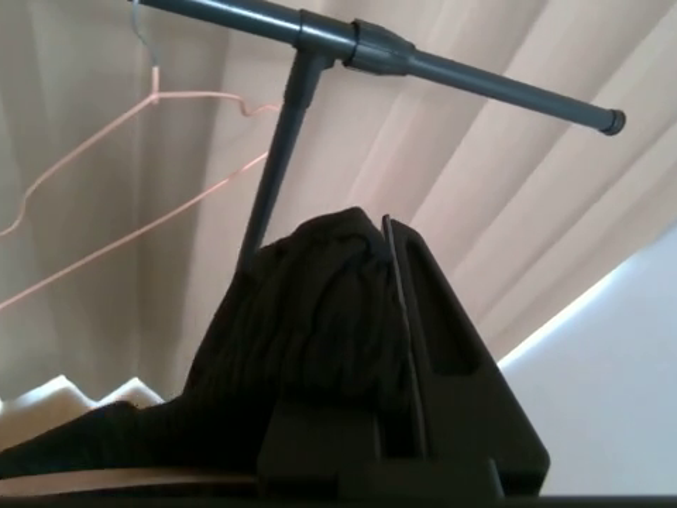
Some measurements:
By how much does the camera's distance to pixel (587, 305) exceed its distance to pixel (519, 222) (centimetres)?
~23.0 cm

Of pixel (157, 392) and pixel (626, 392), which is a longer way from the camera?
pixel (157, 392)

Which is nearer to the camera, would you say: pixel (381, 124) or pixel (584, 357)?
pixel (381, 124)

Estimate the camera's range to pixel (61, 346). Give it in centimetres.
~105.7 cm

how far between pixel (587, 305) and pixel (157, 392)
Give it in centimetres.
~120.4 cm

